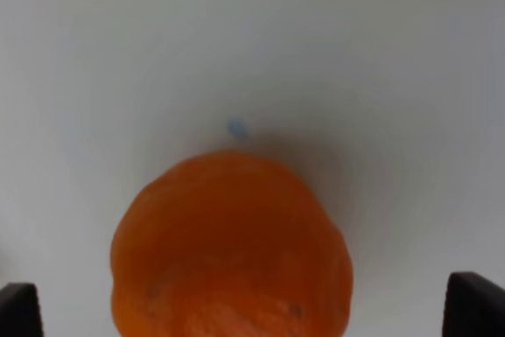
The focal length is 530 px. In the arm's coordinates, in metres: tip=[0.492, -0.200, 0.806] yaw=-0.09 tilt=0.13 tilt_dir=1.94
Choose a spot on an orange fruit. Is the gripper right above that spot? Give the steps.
Orange fruit: at (229, 256)
Going straight down, the gripper lands at: (247, 263)
Offset right in the image ≈ -0.004 m
Offset up in the image ≈ 0.002 m
Image right, in the arm's axes = (cos(yaw), sin(yaw)) = (cos(-0.09), sin(-0.09)) = (0.996, -0.090)
Image up, in the arm's axes = (-sin(yaw), cos(yaw)) = (0.090, 0.996)
Move = offset right · image right + offset up · image up = -0.004 · (0.996, -0.090) + 0.002 · (0.090, 0.996) = (-0.004, 0.002) m
Goal = tip + move = (0.492, -0.200) + (-0.004, 0.002) = (0.488, -0.198) m
Distance to move = √((-0.004)² + 0.002²) = 0.004 m
Lined up (within 0.02 m)? 0.004 < 0.02, so yes
